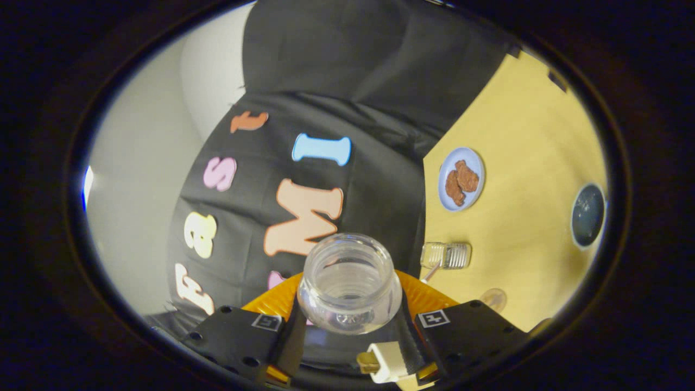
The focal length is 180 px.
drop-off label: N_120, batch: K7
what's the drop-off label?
The drop-off label is N_120.
is the pale blue plate located at 461,178 more distant from the lens than the spot at pixel 349,105
no
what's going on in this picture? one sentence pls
A fisheye view shows a gripper holding a clear jar near a yellow table, with colourful letters stuck on black fabric beside it.
Tell me the distance between the camera and the spot at pixel 235,145. (in mm) Leave out the unit.
881
In this picture, how far from the camera is the spot at pixel 406,163? (in mm) Leave out the unit.
822
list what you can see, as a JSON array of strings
["clear jar", "gripper", "colourful letters", "black fabric", "yellow table", "pale blue plate", "brown food pieces", "dark round dish", "clear ribbed container"]
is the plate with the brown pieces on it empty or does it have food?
It has brown food-like pieces on it.
